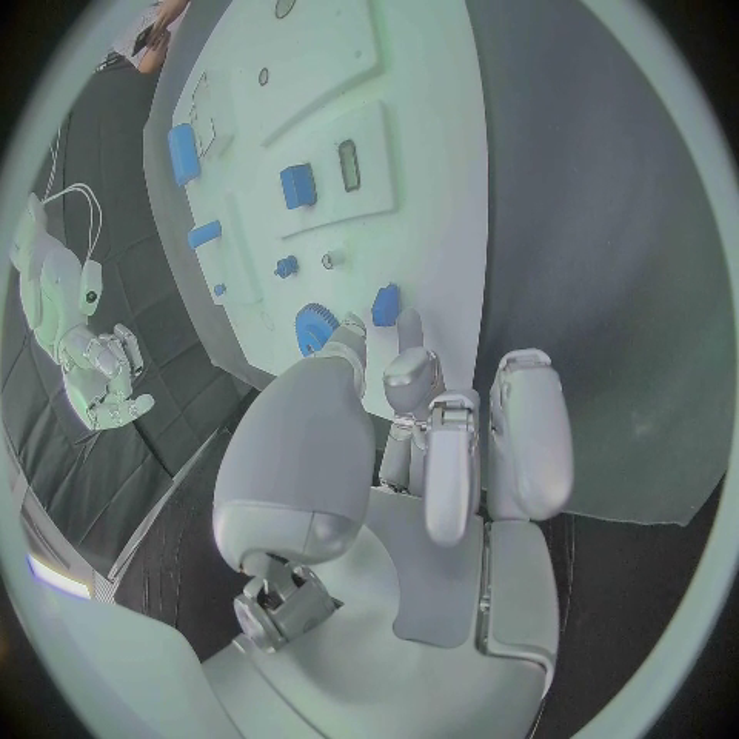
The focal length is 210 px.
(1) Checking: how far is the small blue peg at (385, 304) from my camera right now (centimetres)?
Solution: 12.9 cm
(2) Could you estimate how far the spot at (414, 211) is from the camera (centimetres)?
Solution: 10.6 cm
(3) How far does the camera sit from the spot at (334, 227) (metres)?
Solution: 0.137 m
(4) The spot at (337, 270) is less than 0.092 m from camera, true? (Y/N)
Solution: N
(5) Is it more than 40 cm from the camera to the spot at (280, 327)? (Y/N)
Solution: N
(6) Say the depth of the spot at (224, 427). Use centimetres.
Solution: 123.6 cm
